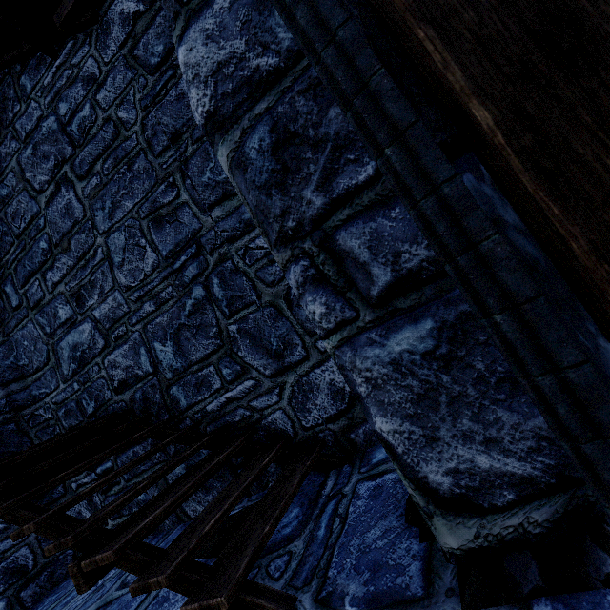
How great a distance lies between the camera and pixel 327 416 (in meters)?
3.12

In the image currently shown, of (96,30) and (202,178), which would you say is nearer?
(202,178)

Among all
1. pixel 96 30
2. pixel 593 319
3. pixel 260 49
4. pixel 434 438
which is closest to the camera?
pixel 593 319

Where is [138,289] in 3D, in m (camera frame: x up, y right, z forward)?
(0.20, -2.14, 3.93)

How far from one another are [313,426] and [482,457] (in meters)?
2.19

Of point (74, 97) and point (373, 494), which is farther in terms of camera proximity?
point (74, 97)

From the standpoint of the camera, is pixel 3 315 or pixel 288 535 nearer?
pixel 288 535

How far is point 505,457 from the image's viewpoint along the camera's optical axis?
1154mm

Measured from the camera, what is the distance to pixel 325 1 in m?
0.88

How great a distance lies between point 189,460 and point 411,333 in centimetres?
367

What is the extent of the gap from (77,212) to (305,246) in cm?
438

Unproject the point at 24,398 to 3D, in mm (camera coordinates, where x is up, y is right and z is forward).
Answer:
(-1508, -4508, 4898)

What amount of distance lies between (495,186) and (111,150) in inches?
184

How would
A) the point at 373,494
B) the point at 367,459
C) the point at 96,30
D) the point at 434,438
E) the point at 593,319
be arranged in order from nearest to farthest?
the point at 593,319, the point at 434,438, the point at 373,494, the point at 367,459, the point at 96,30

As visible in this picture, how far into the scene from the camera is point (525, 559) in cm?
113

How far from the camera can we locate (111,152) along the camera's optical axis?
12.9 ft

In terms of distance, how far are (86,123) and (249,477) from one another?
483 cm

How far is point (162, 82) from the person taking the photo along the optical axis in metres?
3.59

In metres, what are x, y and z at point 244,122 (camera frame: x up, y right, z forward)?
(0.87, -0.29, 1.46)

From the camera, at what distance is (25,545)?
14.1ft

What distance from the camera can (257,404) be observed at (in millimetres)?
3400

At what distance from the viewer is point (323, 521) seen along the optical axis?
2.21 meters

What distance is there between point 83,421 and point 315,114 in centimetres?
523
